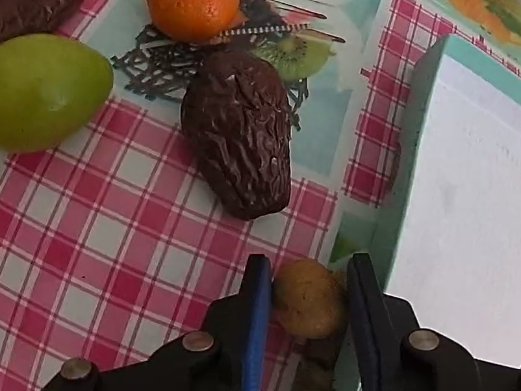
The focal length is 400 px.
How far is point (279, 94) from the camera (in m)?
0.13
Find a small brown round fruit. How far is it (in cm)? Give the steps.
Pixel: (307, 293)
Opposite edges: (309, 258), (309, 338)
Span in the image = 338 - 258 = 80 px
True span: about 2.5 cm
Distance = focal length * true span / span in the image = 400 * 2.5 / 80 = 12.5 cm
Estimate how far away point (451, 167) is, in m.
0.18
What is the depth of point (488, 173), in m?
0.18
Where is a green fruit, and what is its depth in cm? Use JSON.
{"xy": [37, 88], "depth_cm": 9.7}
